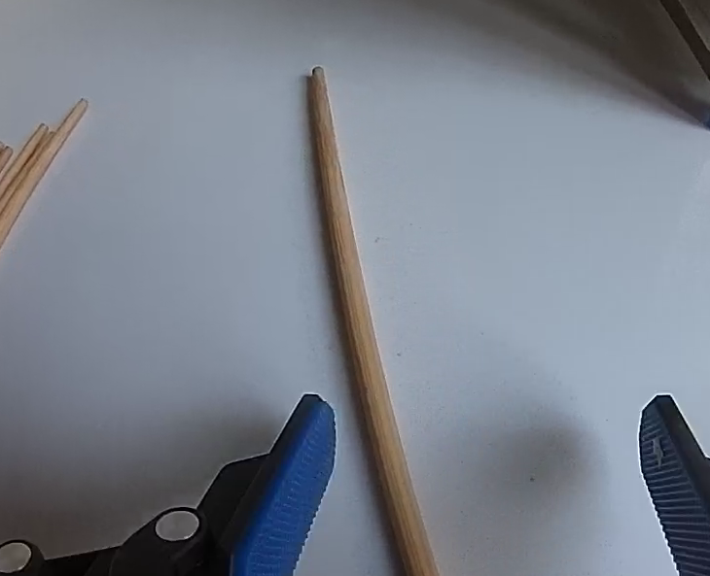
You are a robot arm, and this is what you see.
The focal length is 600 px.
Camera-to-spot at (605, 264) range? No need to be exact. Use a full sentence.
In camera coordinates, the spot at (605, 264) has a depth of 151 millimetres.

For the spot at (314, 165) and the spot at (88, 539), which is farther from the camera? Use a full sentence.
Checking the spot at (314, 165) against the spot at (88, 539), the farther from the camera turns out to be the spot at (314, 165).

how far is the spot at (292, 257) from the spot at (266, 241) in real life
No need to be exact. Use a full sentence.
Going straight from the spot at (266, 241) to the spot at (292, 257) covers 11 millimetres.

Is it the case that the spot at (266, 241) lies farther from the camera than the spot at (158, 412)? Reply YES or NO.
YES.

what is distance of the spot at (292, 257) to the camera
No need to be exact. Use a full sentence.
The z-distance from the camera to the spot at (292, 257) is 170 millimetres.

